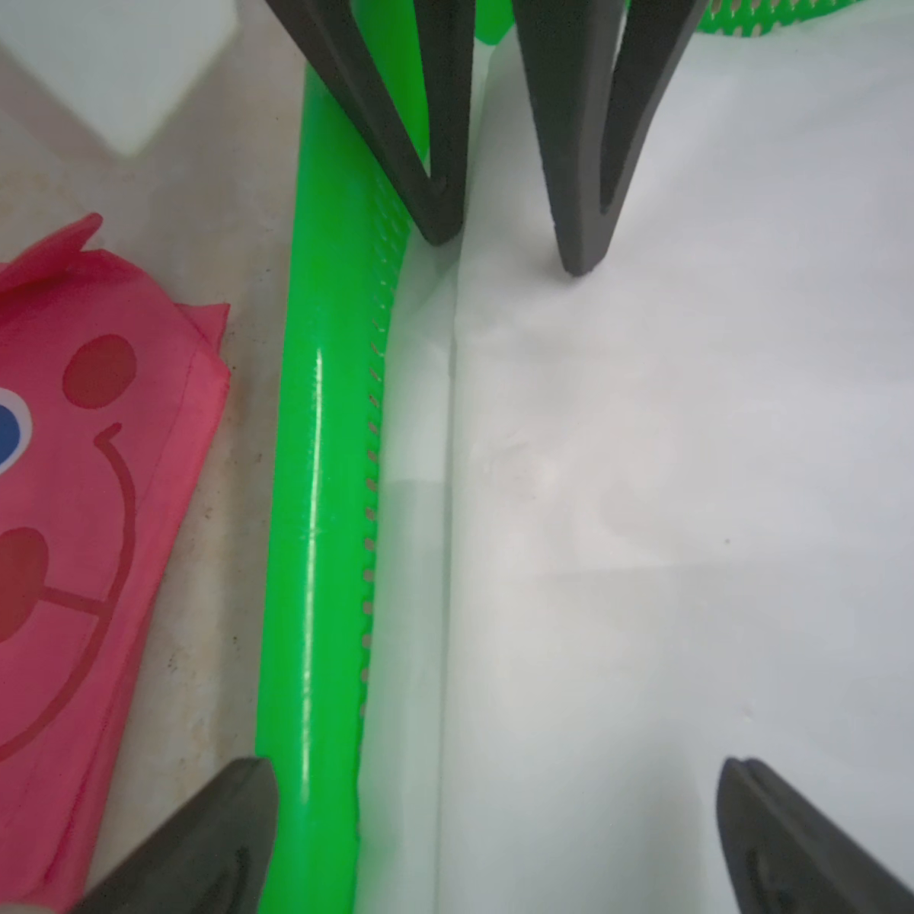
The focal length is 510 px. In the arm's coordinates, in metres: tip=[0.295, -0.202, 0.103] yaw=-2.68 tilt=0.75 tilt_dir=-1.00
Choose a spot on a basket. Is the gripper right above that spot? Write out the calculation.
Basket: pixel (354, 226)
Spot straight below the gripper: (491, 736)
Error right in the picture ≈ -0.033 m
Error up in the picture ≈ 0.120 m
Picture right, in the arm's axes = (cos(yaw), sin(yaw)) = (cos(-2.68), sin(-2.68)) = (-0.895, -0.445)
Picture up, in the arm's axes = (-sin(yaw), cos(yaw)) = (0.445, -0.895)
Move = error right × picture right + error up × picture up = -0.033 × (-0.895, -0.445) + 0.120 × (0.445, -0.895) = (0.083, -0.093) m
Target = tip + move = (0.295, -0.202) + (0.083, -0.093) = (0.378, -0.295) m
Length of the move = √(0.083² + (-0.093)²) = 0.125 m
Lined up (within 0.02 m)? 0.125 ≥ 0.02, so no
